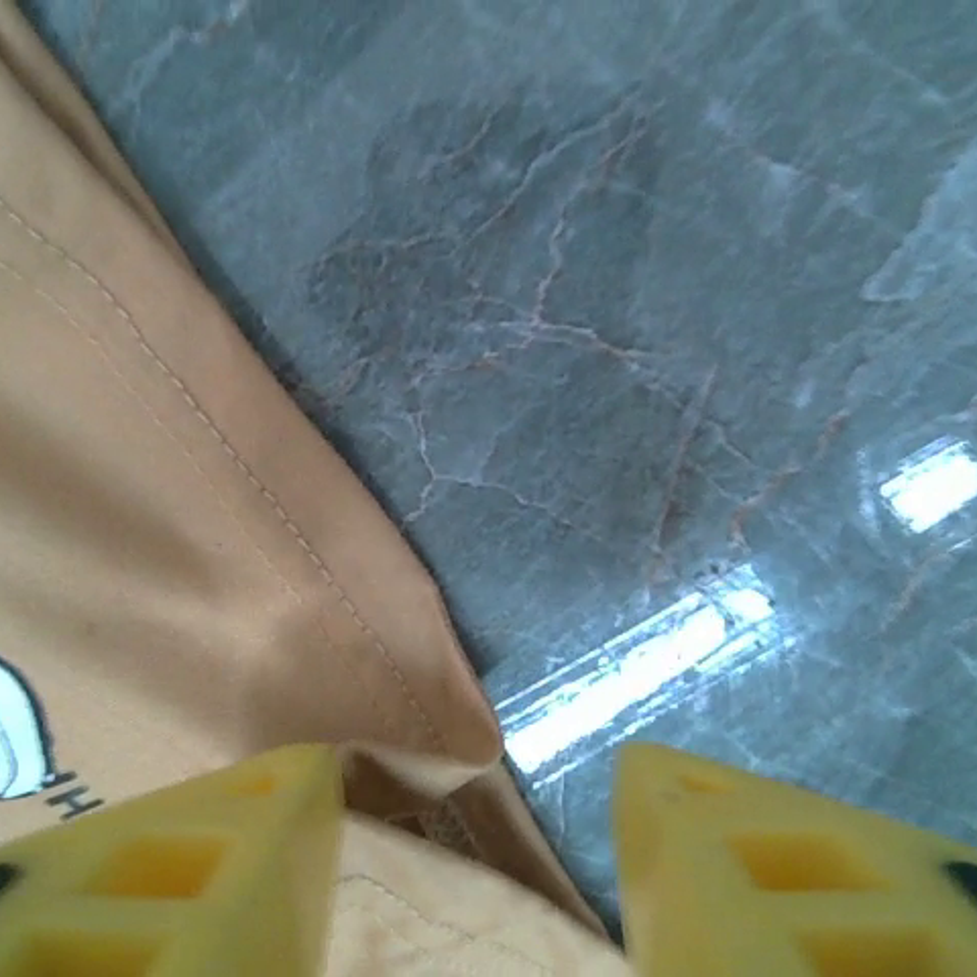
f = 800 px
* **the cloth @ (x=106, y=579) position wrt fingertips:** 5 cm left, then 1 cm up, then 3 cm forward
